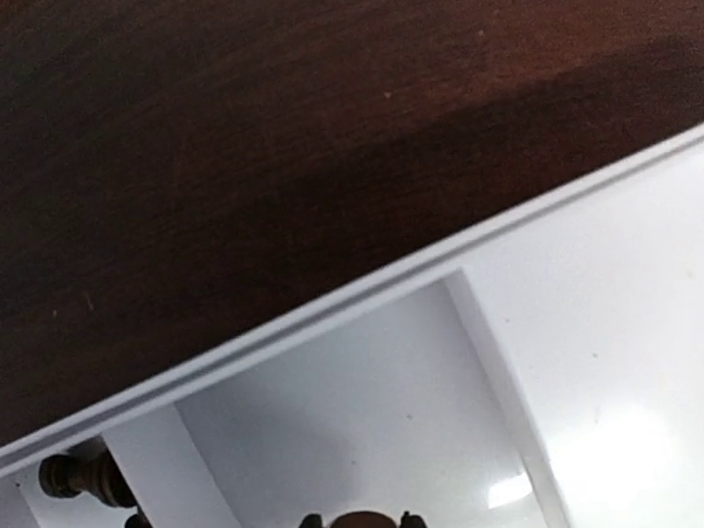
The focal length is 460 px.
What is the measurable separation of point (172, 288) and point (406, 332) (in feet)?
0.208

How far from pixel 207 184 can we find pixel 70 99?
0.200 feet

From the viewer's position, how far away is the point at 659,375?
4.06 inches

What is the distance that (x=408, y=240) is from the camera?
0.374ft

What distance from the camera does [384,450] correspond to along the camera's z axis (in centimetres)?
10.9

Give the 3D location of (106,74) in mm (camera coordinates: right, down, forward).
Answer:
(-76, -60, 123)

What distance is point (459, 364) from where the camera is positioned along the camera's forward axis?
0.108 metres

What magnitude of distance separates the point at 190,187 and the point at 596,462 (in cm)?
13.3

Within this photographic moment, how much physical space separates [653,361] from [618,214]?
0.133 feet

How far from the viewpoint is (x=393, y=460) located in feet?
0.358

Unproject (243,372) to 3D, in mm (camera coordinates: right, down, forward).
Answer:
(-28, 27, 113)

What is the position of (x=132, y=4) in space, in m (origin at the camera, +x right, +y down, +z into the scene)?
(-0.071, -0.085, 0.123)

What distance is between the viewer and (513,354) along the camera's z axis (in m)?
0.107

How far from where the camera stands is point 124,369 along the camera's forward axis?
0.391ft

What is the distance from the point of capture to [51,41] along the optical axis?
0.411ft

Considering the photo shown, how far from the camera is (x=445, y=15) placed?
0.115 metres

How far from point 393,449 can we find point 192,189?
86 millimetres

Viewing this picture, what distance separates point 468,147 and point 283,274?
5.7 cm
